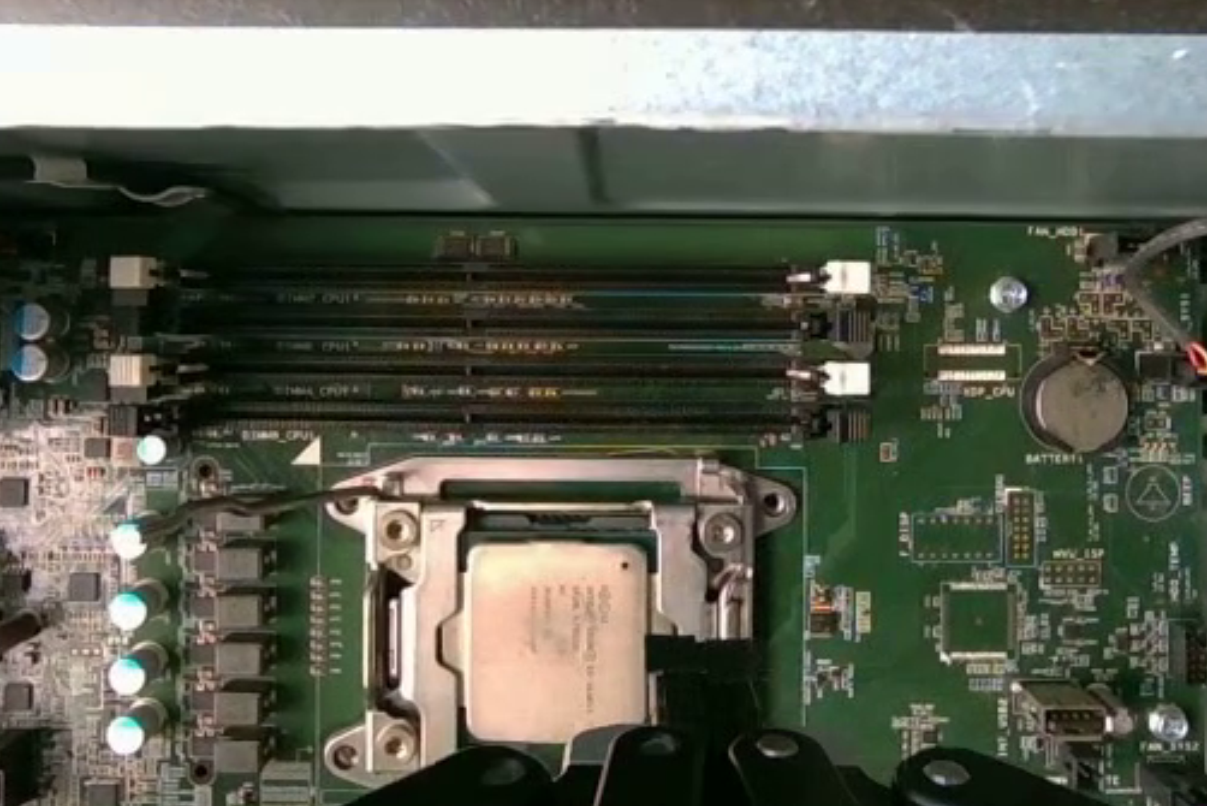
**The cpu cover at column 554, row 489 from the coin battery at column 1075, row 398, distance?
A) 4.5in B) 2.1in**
A) 4.5in

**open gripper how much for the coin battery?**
0.9in

